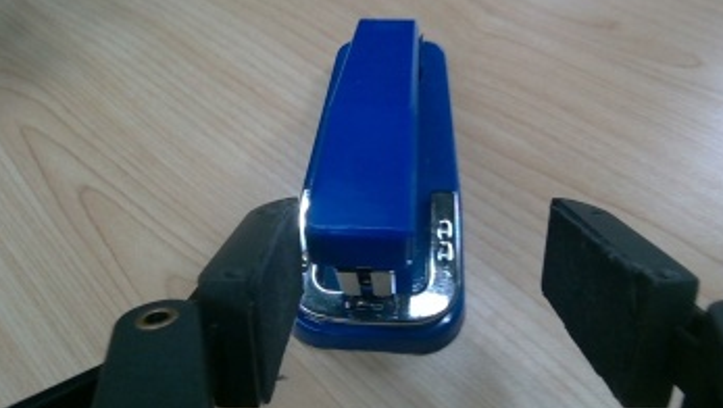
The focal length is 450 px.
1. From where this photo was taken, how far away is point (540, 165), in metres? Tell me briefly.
Point (540, 165) is at a depth of 0.174 metres.
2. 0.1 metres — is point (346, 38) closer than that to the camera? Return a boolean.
false
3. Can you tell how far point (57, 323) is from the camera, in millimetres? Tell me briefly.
From the viewpoint of this photo, point (57, 323) is 156 millimetres away.
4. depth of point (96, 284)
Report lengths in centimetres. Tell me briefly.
Looking through the camera, point (96, 284) is about 16.2 centimetres away.
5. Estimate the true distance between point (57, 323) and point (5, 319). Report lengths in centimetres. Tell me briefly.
The vector from point (57, 323) to point (5, 319) has a length of 1.8 centimetres.
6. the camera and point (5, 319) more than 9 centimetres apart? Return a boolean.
true
